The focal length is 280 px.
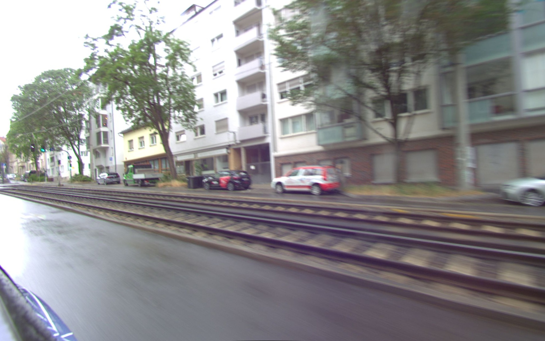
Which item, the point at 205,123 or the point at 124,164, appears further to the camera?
the point at 124,164

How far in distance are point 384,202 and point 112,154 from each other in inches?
1764

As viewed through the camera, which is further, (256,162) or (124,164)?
(124,164)

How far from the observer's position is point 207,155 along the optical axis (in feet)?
95.7

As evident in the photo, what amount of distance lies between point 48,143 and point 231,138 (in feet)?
121

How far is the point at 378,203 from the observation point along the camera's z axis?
13.0 meters

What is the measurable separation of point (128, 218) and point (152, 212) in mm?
1767

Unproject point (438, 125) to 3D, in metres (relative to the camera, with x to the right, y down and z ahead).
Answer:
(9.42, -2.37, 15.70)

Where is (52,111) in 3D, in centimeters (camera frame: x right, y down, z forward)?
(-3047, -791, 3999)

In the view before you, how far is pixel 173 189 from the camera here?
25.0 m

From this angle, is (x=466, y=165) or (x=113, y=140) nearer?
(x=466, y=165)

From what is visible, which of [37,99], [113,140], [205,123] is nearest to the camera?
[205,123]

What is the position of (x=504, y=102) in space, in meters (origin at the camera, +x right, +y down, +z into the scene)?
(12.65, -3.49, 15.16)

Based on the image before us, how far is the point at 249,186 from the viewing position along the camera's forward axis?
67.6ft

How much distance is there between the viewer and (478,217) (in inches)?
303

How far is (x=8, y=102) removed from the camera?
4060 centimetres

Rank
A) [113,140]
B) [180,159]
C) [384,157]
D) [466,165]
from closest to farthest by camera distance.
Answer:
[466,165] → [384,157] → [180,159] → [113,140]

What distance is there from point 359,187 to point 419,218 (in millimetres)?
8215

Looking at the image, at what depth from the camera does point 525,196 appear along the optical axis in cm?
1005

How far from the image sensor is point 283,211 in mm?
10851

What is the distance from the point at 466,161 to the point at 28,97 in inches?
1952

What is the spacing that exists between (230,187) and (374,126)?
412 inches

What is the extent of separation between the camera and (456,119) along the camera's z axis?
507 inches
